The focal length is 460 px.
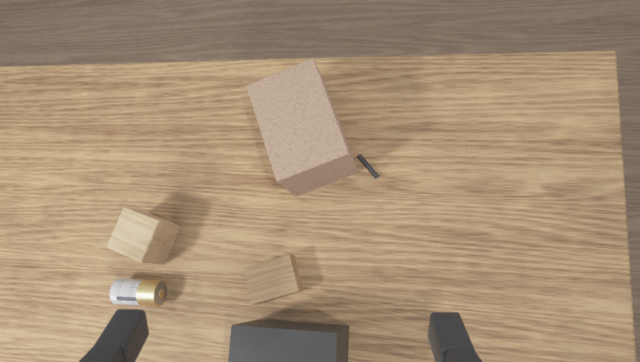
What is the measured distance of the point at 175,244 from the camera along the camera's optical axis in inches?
19.34

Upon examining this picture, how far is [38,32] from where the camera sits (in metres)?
1.778

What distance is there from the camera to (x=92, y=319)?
491mm

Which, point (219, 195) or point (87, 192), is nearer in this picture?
point (219, 195)

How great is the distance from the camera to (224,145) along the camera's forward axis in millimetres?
506

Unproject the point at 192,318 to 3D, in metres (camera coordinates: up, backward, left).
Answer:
(-0.141, -0.470, 0.131)

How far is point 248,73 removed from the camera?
51.9cm

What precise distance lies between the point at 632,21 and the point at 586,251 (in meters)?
1.262

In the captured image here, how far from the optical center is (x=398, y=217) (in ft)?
1.479

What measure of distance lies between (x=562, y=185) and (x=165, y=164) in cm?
40.9

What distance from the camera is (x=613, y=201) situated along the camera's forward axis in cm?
41.6

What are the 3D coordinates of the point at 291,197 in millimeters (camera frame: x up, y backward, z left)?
(-18, -477, 29)

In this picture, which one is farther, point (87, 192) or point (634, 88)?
point (634, 88)

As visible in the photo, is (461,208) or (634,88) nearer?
(461,208)

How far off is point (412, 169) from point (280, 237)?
151mm

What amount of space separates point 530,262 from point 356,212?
0.545 ft

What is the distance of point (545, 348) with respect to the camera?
40.1 cm
